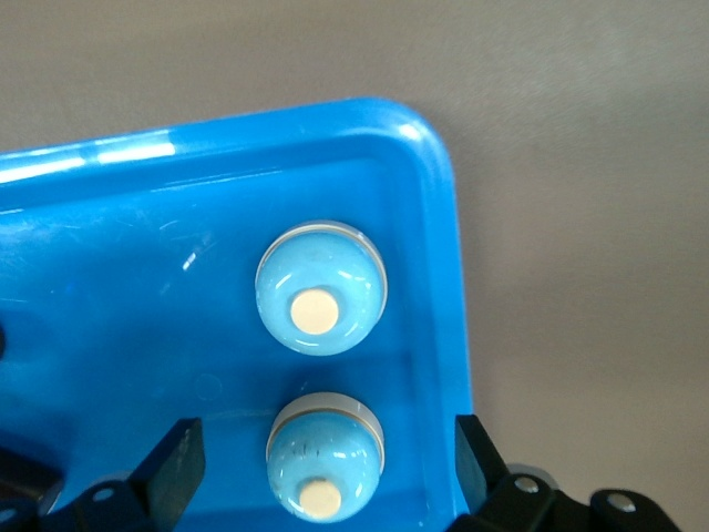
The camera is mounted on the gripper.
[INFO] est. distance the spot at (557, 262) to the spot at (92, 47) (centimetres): 24.6
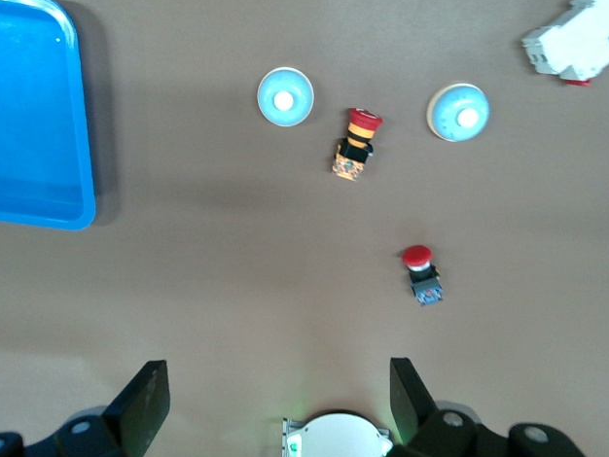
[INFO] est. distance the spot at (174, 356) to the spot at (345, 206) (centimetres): 37.3
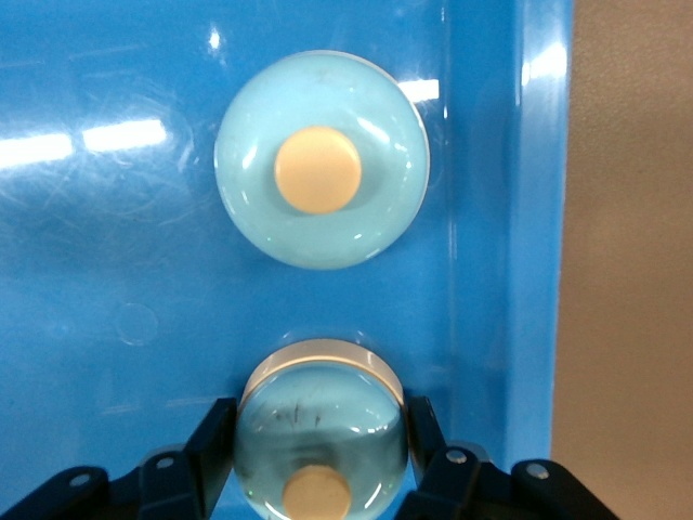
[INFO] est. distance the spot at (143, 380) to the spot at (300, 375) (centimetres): 6.6
